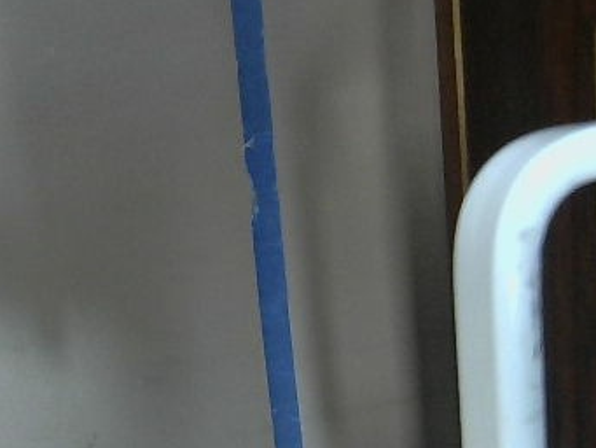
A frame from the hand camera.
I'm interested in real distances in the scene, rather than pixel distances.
Between pixel (228, 63) and pixel (394, 350), the distance is 11.3 centimetres.
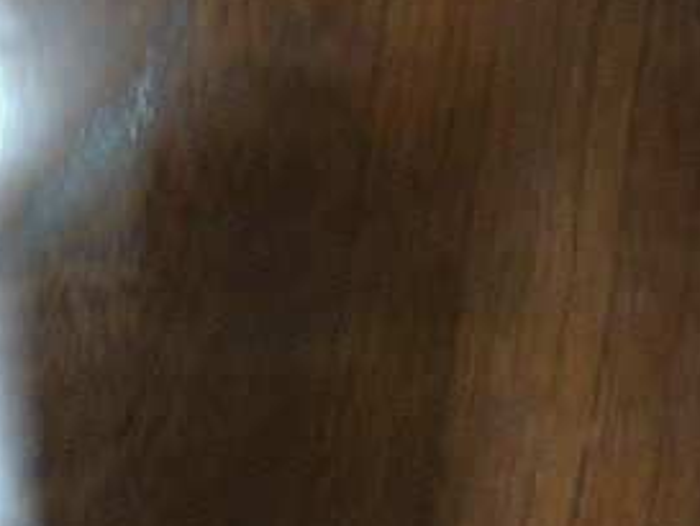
Between pixel (24, 152) and pixel (201, 52), the distance is 3.9 centimetres.
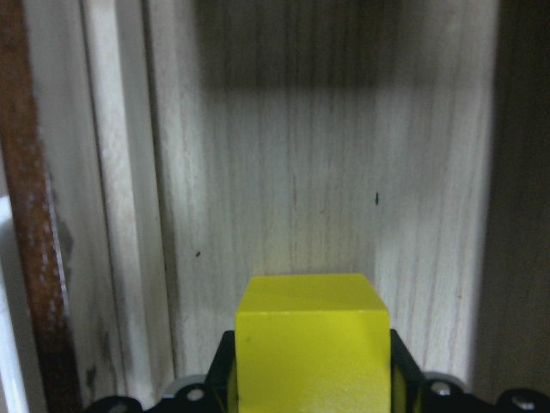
Between pixel (155, 259) and pixel (24, 14), the distance is 8.8 centimetres.
